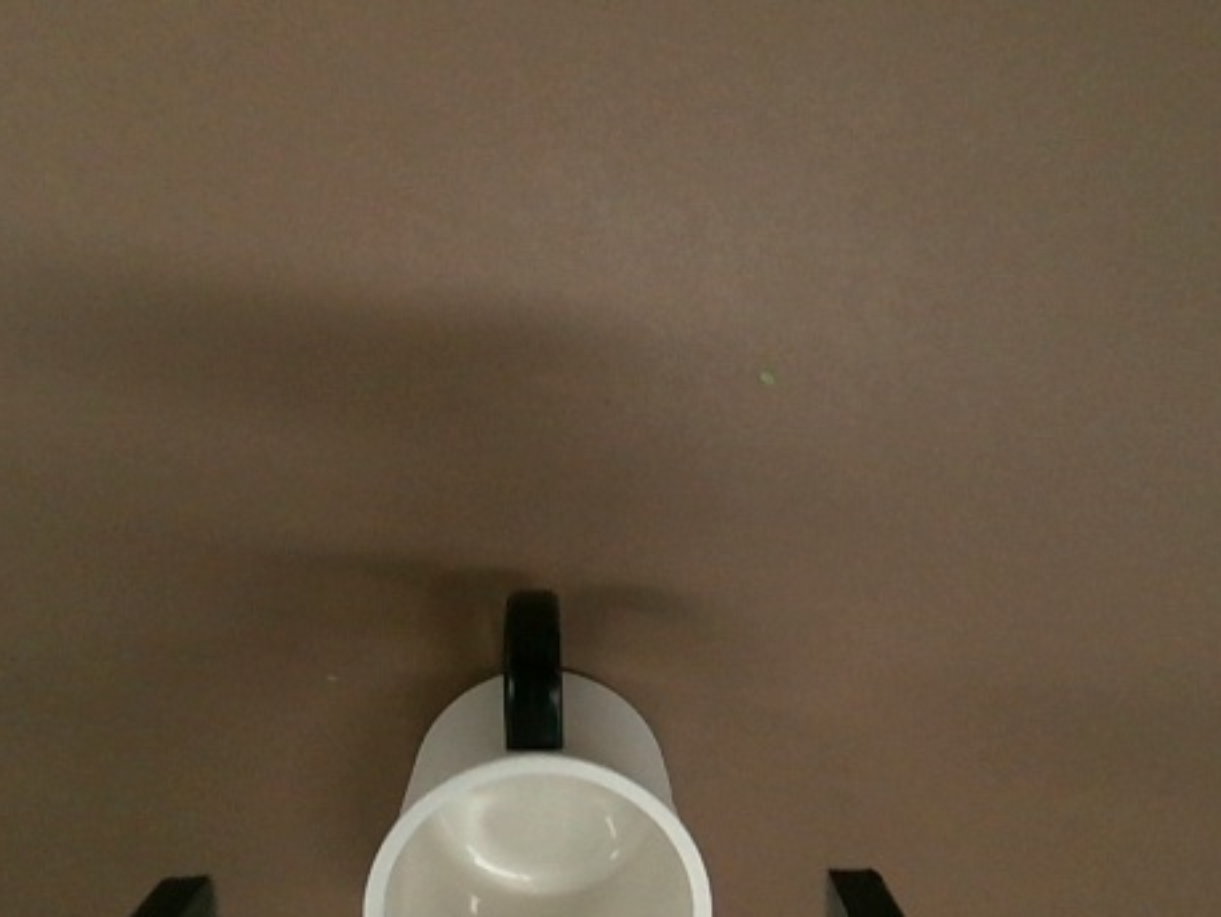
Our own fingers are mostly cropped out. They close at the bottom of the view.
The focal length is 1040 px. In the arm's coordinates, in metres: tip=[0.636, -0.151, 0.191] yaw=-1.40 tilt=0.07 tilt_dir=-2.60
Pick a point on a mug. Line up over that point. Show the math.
Mug: pixel (537, 907)
Going straight down, the gripper lands at: (535, 630)
Offset right in the picture ≈ -0.002 m
Offset up in the picture ≈ -0.112 m
Picture right, in the arm's axes = (cos(yaw), sin(yaw)) = (cos(-1.40), sin(-1.40)) = (0.170, -0.985)
Picture up, in the arm's axes = (-sin(yaw), cos(yaw)) = (0.985, 0.170)
Move = offset right × picture right + offset up × picture up = -0.002 × (0.170, -0.985) + (-0.112) × (0.985, 0.170) = (-0.111, -0.017) m
Target = tip + move = (0.636, -0.151) + (-0.111, -0.017) = (0.525, -0.168) m
Distance to move = √((-0.111)² + (-0.017)²) = 0.112 m
Lined up before moving (within 0.02 m)? 0.112 ≥ 0.02, so no
